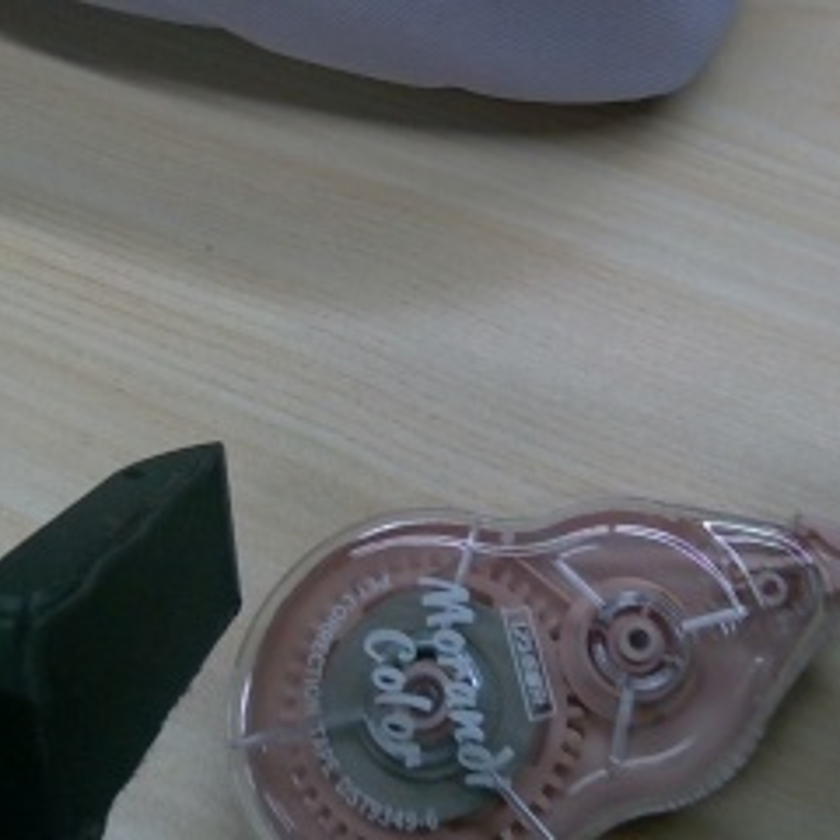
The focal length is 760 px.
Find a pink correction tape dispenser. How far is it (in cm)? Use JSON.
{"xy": [516, 677], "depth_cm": 10.0}
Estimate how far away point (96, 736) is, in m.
0.062
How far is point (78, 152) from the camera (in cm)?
15.0
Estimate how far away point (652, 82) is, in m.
0.138
